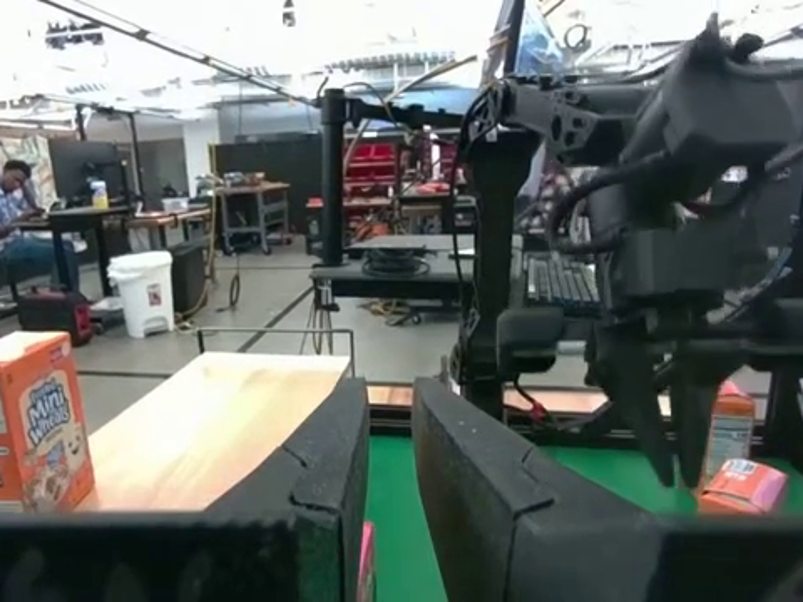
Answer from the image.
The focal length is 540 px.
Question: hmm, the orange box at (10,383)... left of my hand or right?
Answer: left

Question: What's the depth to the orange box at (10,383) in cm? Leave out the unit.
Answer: 32.1

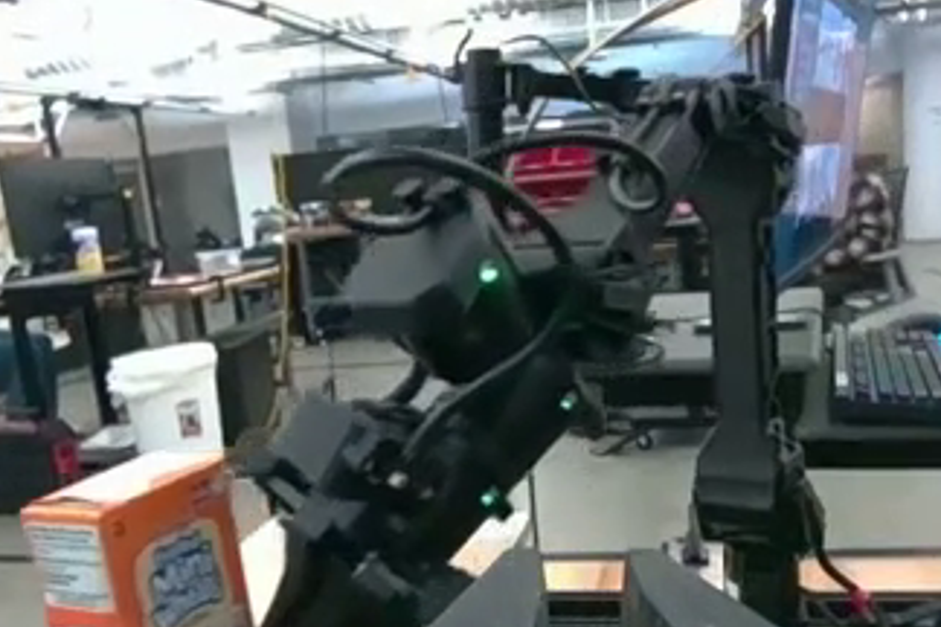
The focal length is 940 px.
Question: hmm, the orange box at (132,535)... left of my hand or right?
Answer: left

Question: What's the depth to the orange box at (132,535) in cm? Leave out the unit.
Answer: 35.3

